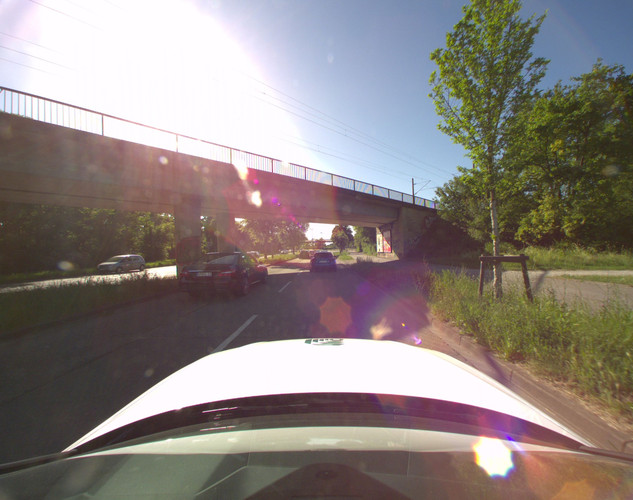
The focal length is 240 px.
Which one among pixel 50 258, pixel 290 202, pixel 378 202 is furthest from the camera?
pixel 50 258

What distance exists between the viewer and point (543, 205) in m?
13.5

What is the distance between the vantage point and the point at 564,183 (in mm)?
12926

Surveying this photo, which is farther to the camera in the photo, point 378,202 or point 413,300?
point 378,202

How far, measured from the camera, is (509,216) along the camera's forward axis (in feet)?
52.5

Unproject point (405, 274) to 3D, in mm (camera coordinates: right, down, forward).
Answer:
(3580, 1085, 10028)

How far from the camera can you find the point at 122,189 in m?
11.0

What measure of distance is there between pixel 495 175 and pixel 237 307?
6.70 m

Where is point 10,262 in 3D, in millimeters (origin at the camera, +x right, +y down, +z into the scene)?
(-26832, 1183, 20493)

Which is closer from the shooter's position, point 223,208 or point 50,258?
point 223,208

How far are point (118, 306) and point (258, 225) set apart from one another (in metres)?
26.0

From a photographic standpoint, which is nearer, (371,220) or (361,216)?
(361,216)

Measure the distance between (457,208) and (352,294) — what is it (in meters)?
17.3

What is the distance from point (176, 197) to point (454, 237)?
24.8 meters

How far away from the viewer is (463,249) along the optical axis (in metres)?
19.4

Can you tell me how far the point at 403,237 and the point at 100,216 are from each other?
3450 cm

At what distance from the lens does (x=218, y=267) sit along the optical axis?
248 inches

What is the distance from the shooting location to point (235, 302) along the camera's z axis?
6.81m

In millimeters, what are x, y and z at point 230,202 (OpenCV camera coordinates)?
(-5477, -2778, 14346)

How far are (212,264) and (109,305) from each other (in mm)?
2689

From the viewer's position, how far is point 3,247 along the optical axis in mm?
20676

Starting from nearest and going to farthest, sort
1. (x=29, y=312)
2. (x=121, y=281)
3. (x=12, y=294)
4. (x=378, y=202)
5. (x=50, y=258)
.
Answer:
(x=29, y=312), (x=12, y=294), (x=121, y=281), (x=378, y=202), (x=50, y=258)

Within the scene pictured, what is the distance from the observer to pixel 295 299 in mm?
7251
